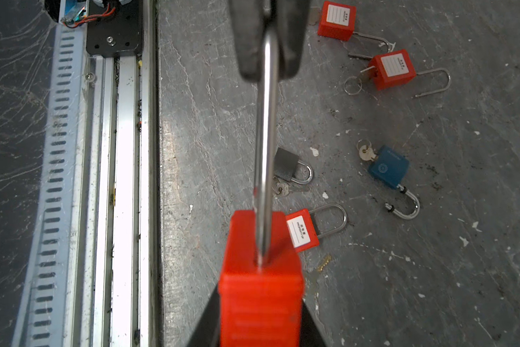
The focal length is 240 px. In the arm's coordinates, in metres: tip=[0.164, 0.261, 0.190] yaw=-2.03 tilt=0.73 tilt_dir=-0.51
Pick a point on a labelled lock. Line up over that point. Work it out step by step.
Labelled lock: pixel (302, 233)
Going straight down, the gripper lands at: (253, 291)
Offset right in the picture ~ 0.059 m
Offset up in the picture ~ 0.014 m
Picture right, in the arm's axes = (cos(yaw), sin(yaw)) = (cos(-2.03), sin(-2.03)) = (-0.443, -0.896)
Picture up, in the arm's axes = (-sin(yaw), cos(yaw)) = (0.896, -0.443)
Move = offset right * picture right + offset up * picture up = 0.059 * (-0.443, -0.896) + 0.014 * (0.896, -0.443) = (-0.014, -0.059) m
Goal = tip + move = (0.164, 0.261) + (-0.014, -0.059) = (0.150, 0.202) m
Distance to move = sqrt((-0.014)**2 + (-0.059)**2) = 0.061 m
Lined up before the move (within 0.02 m)? 0.061 >= 0.02, so no
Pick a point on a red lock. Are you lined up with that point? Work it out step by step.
Red lock: pixel (261, 296)
Going straight down, the gripper lands at: (253, 291)
Offset right in the picture ~ 0.000 m
Offset up in the picture ~ 0.009 m (measured parallel to the ground, though from here the point appears below the landing spot)
Picture right, in the arm's axes = (cos(yaw), sin(yaw)) = (cos(-2.03), sin(-2.03)) = (-0.443, -0.896)
Picture up, in the arm's axes = (-sin(yaw), cos(yaw)) = (0.896, -0.443)
Move = offset right * picture right + offset up * picture up = 0.000 * (-0.443, -0.896) + 0.009 * (0.896, -0.443) = (0.008, -0.004) m
Goal = tip + move = (0.164, 0.261) + (0.008, -0.004) = (0.172, 0.257) m
Distance to move = sqrt(0.008**2 + (-0.004)**2) = 0.009 m
Lined up (within 0.02 m)? 0.009 < 0.02, so yes
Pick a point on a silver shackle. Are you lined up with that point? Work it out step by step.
Silver shackle: pixel (267, 128)
Going straight down, the gripper lands at: (253, 291)
Offset right in the picture ~ 0.001 m
Offset up in the picture ~ 0.045 m
Picture right, in the arm's axes = (cos(yaw), sin(yaw)) = (cos(-2.03), sin(-2.03)) = (-0.443, -0.896)
Picture up, in the arm's axes = (-sin(yaw), cos(yaw)) = (0.896, -0.443)
Move = offset right * picture right + offset up * picture up = 0.001 * (-0.443, -0.896) + 0.045 * (0.896, -0.443) = (0.040, -0.021) m
Goal = tip + move = (0.164, 0.261) + (0.040, -0.021) = (0.204, 0.240) m
Distance to move = sqrt(0.040**2 + (-0.021)**2) = 0.045 m
Lined up (within 0.02 m)? 0.045 >= 0.02, so no
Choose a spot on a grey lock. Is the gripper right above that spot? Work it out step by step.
Grey lock: pixel (286, 164)
Going straight down, the gripper lands at: (253, 291)
Offset right in the picture ~ 0.046 m
Offset up in the picture ~ 0.088 m
Picture right, in the arm's axes = (cos(yaw), sin(yaw)) = (cos(-2.03), sin(-2.03)) = (-0.443, -0.896)
Picture up, in the arm's axes = (-sin(yaw), cos(yaw)) = (0.896, -0.443)
Move = offset right * picture right + offset up * picture up = 0.046 * (-0.443, -0.896) + 0.088 * (0.896, -0.443) = (0.058, -0.080) m
Goal = tip + move = (0.164, 0.261) + (0.058, -0.080) = (0.222, 0.181) m
Distance to move = sqrt(0.058**2 + (-0.080)**2) = 0.099 m
Lined up (within 0.02 m)? 0.099 >= 0.02, so no
